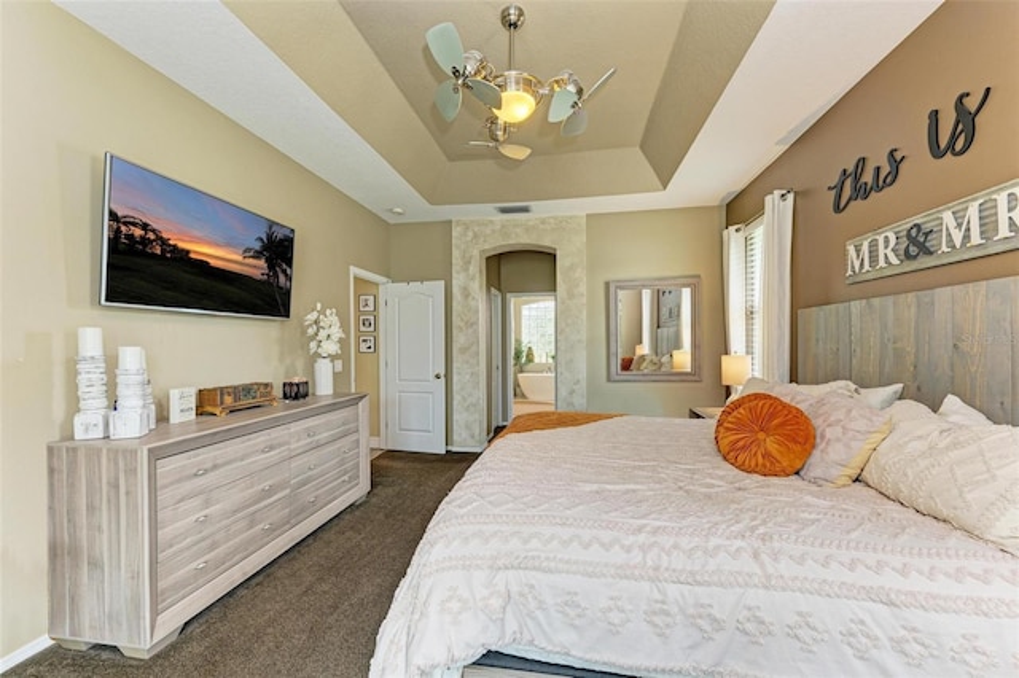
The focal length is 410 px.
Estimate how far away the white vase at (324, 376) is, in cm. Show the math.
Edges: (323, 357), (323, 395)
Real size ≈ 33.2 cm
Apparent size = 395 - 357 = 38 px
Distance from the camera = focal length × real size / apparent size = 410 × 33.2 / 38 = 358.2 cm
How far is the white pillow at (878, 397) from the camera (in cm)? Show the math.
Edges: (859, 394), (903, 388)
Real size ≈ 22.2 cm
Apparent size = √((903 - 859)² + (394 - 388)²) = 44 px
Distance from the camera = focal length × real size / apparent size = 410 × 22.2 / 44 = 206.9 cm
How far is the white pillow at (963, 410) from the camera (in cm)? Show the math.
Edges: (944, 398), (992, 424)
Real size ≈ 21.7 cm
Apparent size = √((992 - 944)² + (424 - 398)²) = 55 px
Distance from the camera = focal length × real size / apparent size = 410 × 21.7 / 55 = 161.8 cm
